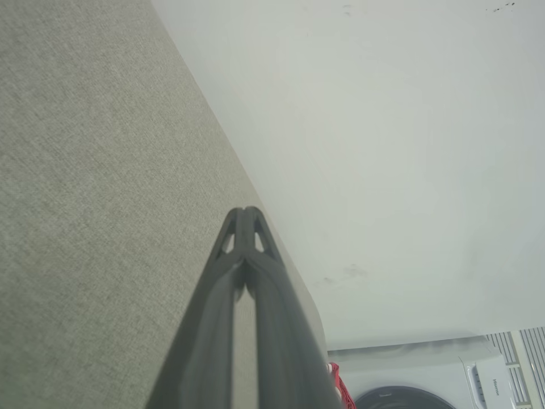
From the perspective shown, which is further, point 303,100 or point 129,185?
point 303,100

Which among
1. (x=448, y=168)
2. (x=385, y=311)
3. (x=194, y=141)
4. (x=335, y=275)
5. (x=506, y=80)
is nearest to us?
(x=194, y=141)

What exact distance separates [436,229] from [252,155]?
1.816 ft

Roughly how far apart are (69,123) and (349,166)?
612 mm

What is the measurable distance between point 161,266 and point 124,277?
3.4cm

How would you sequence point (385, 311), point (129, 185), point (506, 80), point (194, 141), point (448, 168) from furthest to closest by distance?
point (385, 311)
point (448, 168)
point (506, 80)
point (194, 141)
point (129, 185)

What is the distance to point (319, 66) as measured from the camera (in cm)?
55.3

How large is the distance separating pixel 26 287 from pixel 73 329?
3.5 centimetres

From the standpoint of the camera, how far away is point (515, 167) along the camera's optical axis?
0.67 m

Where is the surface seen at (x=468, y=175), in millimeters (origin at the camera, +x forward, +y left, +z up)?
(686, -476, 72)

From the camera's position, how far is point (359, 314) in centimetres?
106.8

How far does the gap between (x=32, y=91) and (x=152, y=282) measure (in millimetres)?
144

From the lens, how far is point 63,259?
0.15 meters

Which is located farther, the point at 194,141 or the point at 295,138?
the point at 295,138

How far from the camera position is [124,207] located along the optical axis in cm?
19.0

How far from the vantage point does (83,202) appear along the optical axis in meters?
0.16

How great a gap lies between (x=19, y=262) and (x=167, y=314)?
0.11 m

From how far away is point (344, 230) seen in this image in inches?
32.11

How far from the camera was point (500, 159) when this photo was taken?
659 mm

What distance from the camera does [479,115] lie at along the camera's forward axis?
0.60 m

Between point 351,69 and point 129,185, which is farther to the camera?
point 351,69

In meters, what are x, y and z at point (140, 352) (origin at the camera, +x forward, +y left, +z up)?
(0.180, 0.088, -0.099)

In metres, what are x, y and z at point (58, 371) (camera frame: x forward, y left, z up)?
(0.134, 0.110, -0.086)
